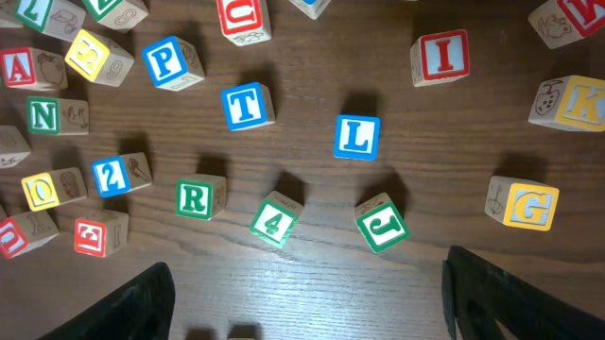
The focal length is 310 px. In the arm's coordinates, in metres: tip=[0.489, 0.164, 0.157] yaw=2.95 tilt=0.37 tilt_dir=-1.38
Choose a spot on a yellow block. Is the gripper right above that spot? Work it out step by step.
Yellow block: pixel (39, 187)
Where the gripper would land: (328, 194)
Gap right in the picture ≈ -0.244 m
Gap up in the picture ≈ 0.004 m
Picture right, in the arm's axes = (cos(yaw), sin(yaw)) = (cos(2.95), sin(2.95)) = (-0.982, 0.190)
Picture up, in the arm's axes = (-sin(yaw), cos(yaw)) = (-0.190, -0.982)
Move = gap right × picture right + gap up × picture up = -0.244 × (-0.982, 0.190) + 0.004 × (-0.190, -0.982) = (0.239, -0.050) m
New position = tip + move = (0.489, 0.164) + (0.239, -0.050) = (0.728, 0.114) m
Distance to move = √(0.239² + (-0.050)²) = 0.244 m
Lined up (within 0.02 m)? 0.244 ≥ 0.02, so no
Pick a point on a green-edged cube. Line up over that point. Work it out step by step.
Green-edged cube: pixel (381, 225)
Where the gripper would land: (328, 194)
Gap right in the picture ≈ 0.040 m
Gap up in the picture ≈ -0.016 m
Picture right, in the arm's axes = (cos(yaw), sin(yaw)) = (cos(2.95), sin(2.95)) = (-0.982, 0.190)
Picture up, in the arm's axes = (-sin(yaw), cos(yaw)) = (-0.190, -0.982)
Move = gap right × picture right + gap up × picture up = 0.040 × (-0.982, 0.190) + (-0.016) × (-0.190, -0.982) = (-0.036, 0.023) m
New position = tip + move = (0.489, 0.164) + (-0.036, 0.023) = (0.453, 0.187) m
Distance to move = √((-0.036)² + 0.023²) = 0.043 m
Lined up before the move (within 0.02 m)? 0.043 ≥ 0.02, so no
